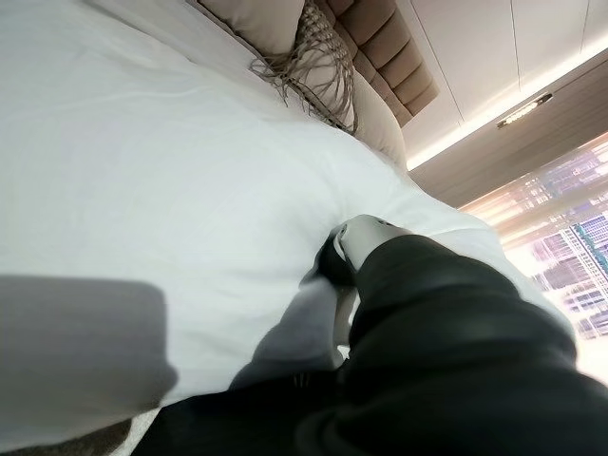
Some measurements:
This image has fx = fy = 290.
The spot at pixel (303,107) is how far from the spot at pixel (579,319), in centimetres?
Around 167.6 centimetres.
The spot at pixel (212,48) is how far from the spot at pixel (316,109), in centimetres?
Around 46.3 centimetres.
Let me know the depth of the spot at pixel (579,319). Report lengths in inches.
Around 56.8 inches.
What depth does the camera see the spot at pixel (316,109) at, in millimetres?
Around 992 millimetres.
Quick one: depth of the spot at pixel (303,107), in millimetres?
Around 895 millimetres.
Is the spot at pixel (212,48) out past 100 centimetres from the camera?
No.
